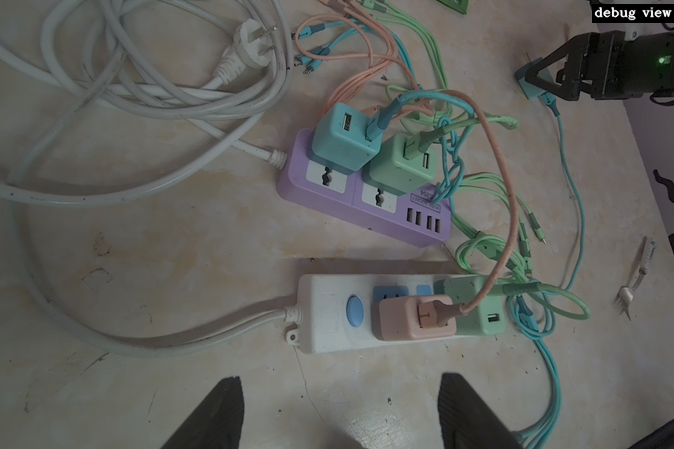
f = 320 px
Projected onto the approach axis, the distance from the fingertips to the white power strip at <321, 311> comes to 4.3 inches.
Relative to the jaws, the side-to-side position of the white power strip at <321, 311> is 0.4 inches to the left.
